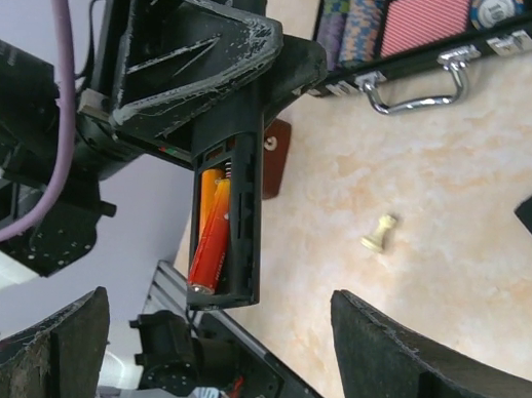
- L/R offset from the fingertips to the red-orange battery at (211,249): 3 mm to the left.
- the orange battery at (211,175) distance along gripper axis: 50 mm.
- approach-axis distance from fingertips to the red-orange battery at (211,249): 15 mm.
